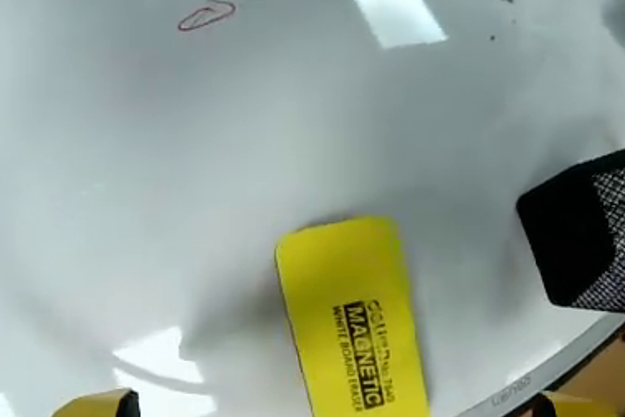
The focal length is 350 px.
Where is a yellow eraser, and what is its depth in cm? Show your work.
Location: (344, 280)
Edges: (299, 358), (416, 334)
Apparent size = sqrt((416 - 299)**2 + (358 - 334)**2) = 119 px
Actual size ~ 4.8 cm
Distance = focal length * actual size / apparent size = 350 * 4.8 / 119 = 14.1 cm
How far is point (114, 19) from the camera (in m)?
0.149
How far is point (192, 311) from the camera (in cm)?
15.0
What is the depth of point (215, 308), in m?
0.152
